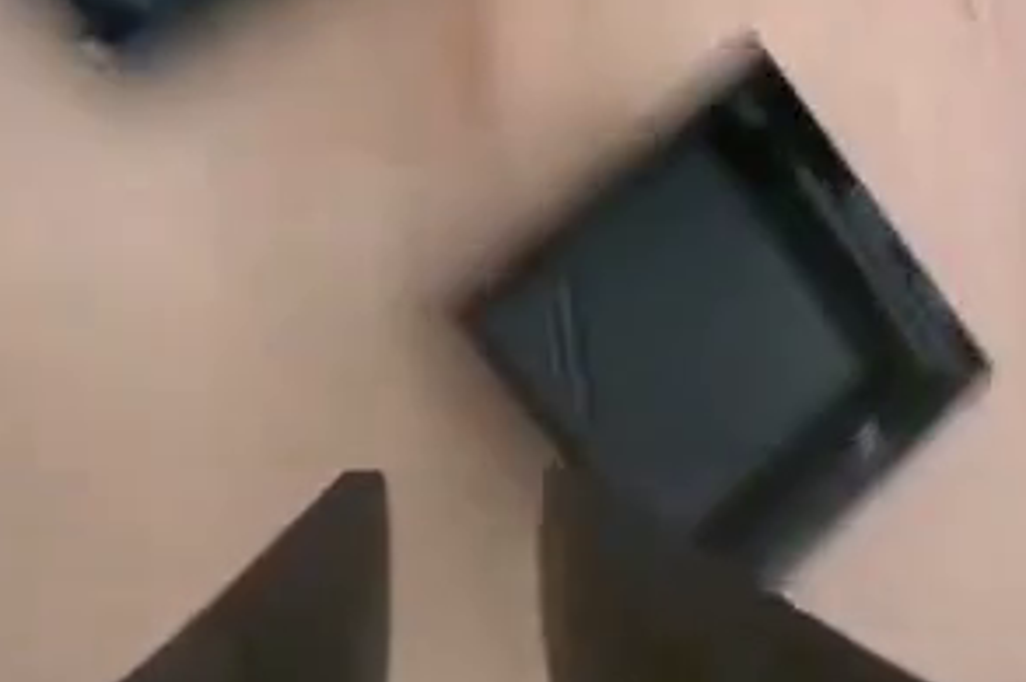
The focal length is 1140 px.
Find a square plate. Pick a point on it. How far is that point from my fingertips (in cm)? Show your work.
Where the fingertips would meet: pixel (477, 517), depth ≈ 10.9 cm
Square plate: pixel (726, 316), depth ≈ 16.9 cm
Forward = object depth - fingertip depth = 16.9 - 10.9 = 6.0 cm
Right of the fingertips ≈ 4.3 cm
Down from the fingertips ≈ -1.9 cm
Distance = √(forward² + right² + down²) = √(6.0² + 4.3² + (-1.9)²) = 7.6 cm
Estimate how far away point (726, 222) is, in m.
0.170
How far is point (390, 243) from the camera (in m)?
0.165
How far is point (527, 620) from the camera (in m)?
0.167
